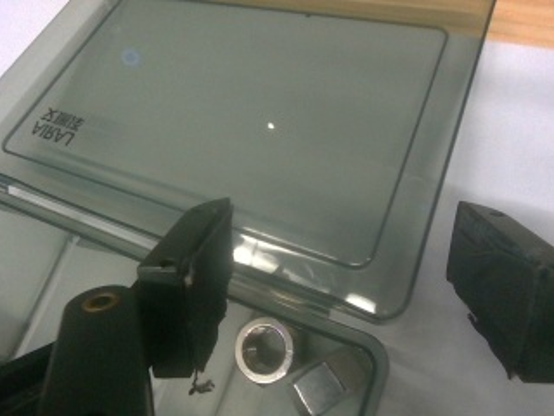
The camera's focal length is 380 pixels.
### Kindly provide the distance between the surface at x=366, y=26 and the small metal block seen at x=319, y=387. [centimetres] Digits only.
13.9

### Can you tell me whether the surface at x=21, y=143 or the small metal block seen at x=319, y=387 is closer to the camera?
small metal block seen at x=319, y=387

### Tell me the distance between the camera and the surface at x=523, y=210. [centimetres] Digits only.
12.0

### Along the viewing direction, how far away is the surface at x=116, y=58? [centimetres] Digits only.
19.5

